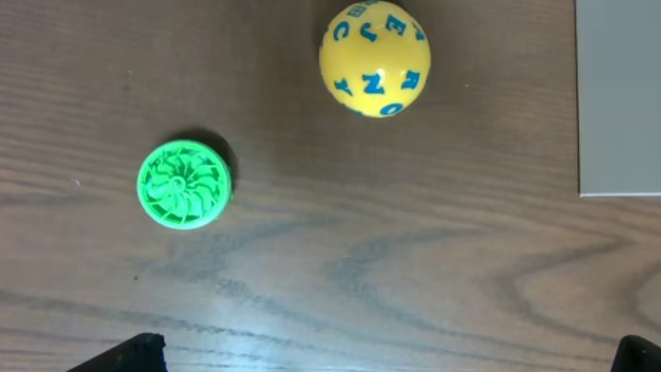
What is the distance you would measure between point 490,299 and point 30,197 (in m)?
0.298

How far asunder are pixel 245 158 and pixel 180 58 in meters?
0.074

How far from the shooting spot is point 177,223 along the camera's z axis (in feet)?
0.921

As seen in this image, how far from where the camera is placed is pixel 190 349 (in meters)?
0.300

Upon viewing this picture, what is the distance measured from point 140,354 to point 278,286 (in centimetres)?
21.5

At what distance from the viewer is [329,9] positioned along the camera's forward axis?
311 mm

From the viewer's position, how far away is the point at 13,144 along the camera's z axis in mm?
298

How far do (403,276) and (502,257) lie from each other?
0.072 meters

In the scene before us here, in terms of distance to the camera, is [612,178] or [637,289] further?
[637,289]

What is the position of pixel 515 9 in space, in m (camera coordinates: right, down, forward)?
(0.131, -0.125, 0.319)

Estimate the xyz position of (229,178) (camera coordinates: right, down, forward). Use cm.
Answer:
(-5.9, -0.4, 28.6)

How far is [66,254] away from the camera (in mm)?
298

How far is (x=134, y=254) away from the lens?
300mm

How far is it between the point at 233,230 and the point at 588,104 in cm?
25.1

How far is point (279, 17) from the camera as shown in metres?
0.309

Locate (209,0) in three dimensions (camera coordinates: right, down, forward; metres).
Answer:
(-0.076, -0.117, 0.307)

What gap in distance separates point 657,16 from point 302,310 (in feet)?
0.880

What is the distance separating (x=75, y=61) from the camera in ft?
0.990

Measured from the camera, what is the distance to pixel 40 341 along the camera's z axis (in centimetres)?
29.6

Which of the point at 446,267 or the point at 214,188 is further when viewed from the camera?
the point at 446,267

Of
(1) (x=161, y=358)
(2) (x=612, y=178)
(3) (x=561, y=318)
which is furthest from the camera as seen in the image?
(3) (x=561, y=318)

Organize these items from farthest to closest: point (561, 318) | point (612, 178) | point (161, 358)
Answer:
point (561, 318)
point (612, 178)
point (161, 358)

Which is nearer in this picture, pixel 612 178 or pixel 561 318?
pixel 612 178
